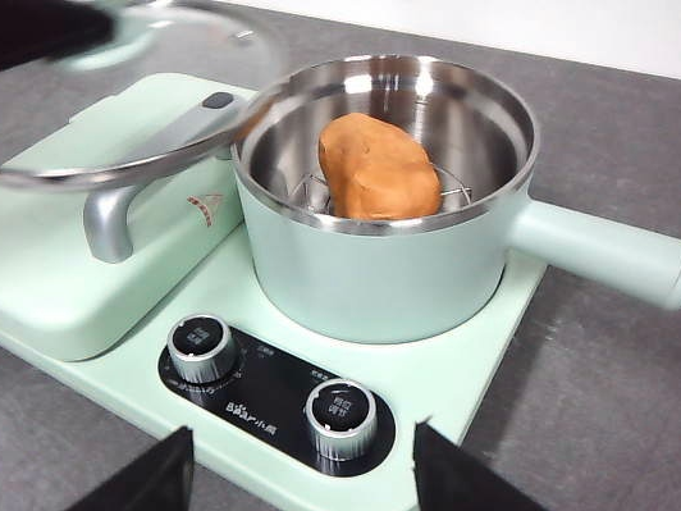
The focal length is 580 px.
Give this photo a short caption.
Robot gripper above a mint-green cooking appliance

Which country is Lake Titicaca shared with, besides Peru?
Bolivia

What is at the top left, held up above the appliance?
A clear glass lid

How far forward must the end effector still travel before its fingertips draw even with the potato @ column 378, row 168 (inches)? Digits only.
7

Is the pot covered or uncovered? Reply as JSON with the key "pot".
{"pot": "uncovered"}

